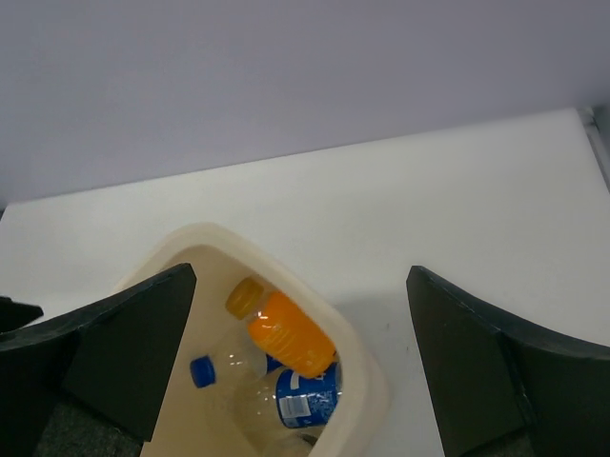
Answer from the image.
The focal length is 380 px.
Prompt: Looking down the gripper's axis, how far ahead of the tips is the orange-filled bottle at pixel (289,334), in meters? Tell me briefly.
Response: I'd say 0.07 m.

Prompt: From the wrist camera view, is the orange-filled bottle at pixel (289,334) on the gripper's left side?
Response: yes

